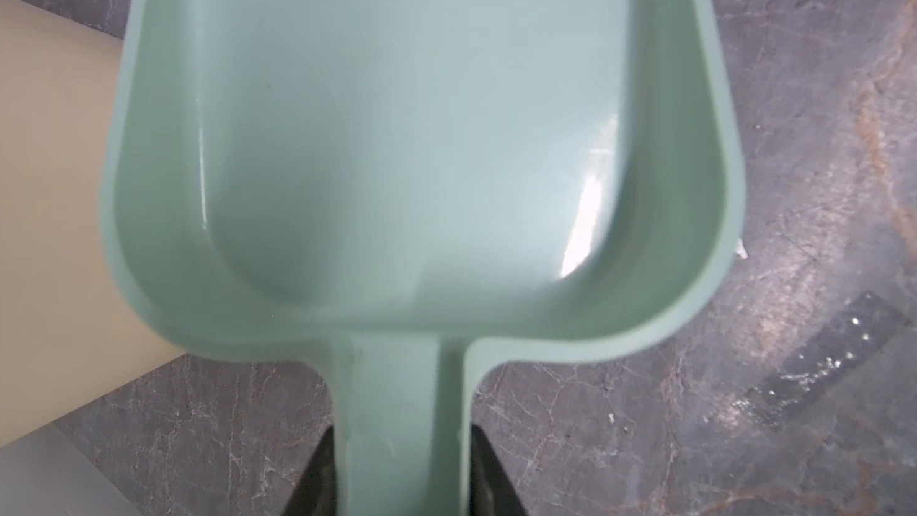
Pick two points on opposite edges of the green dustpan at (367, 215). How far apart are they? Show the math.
Physical span ≈ 13.3 cm
Endpoints: (102, 231), (743, 194)
Span in the image = sqrt((743 - 102)^2 + (231 - 194)^2) = 642 px
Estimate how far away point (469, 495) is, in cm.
7.4
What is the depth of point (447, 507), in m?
0.069
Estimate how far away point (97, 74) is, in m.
0.181
